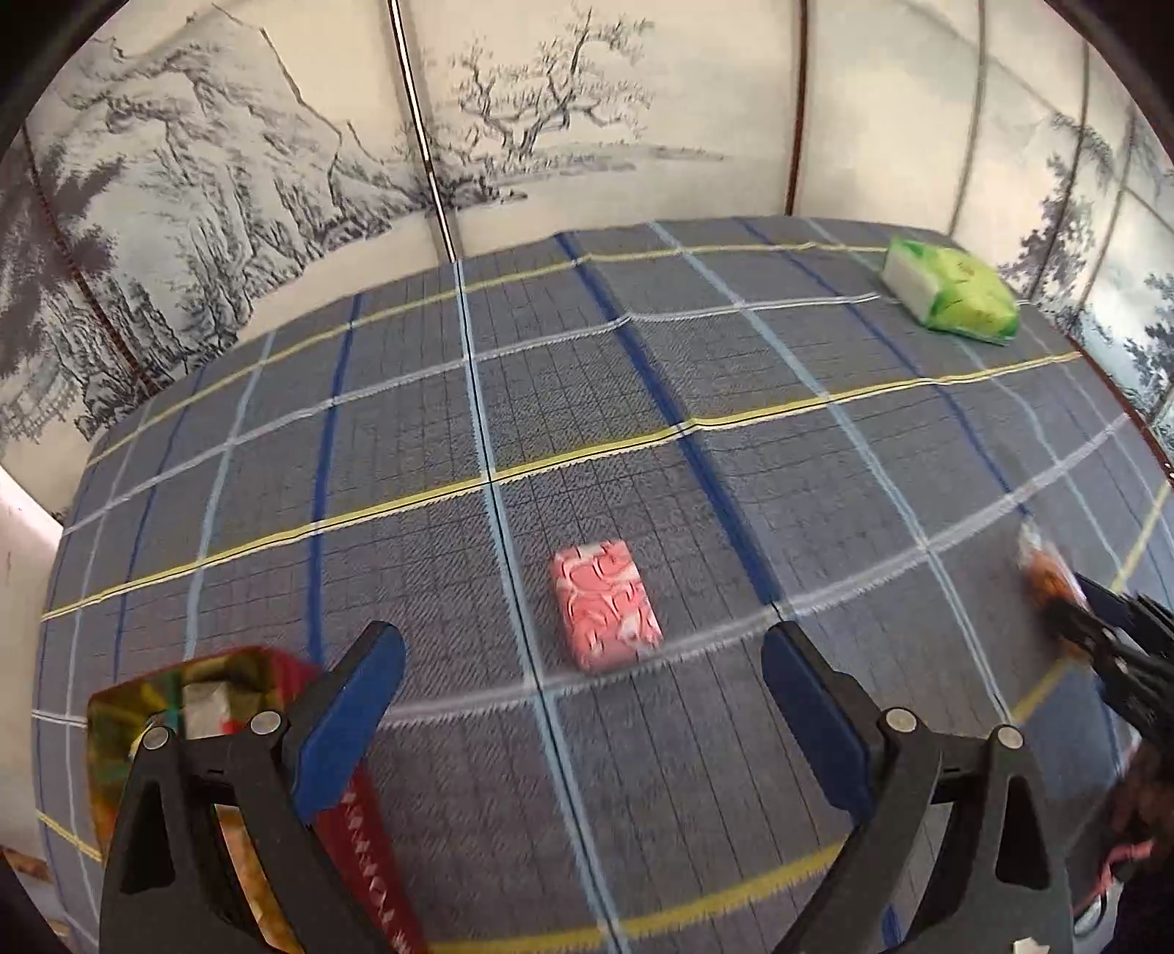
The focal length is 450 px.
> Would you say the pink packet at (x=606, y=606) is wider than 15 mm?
Yes.
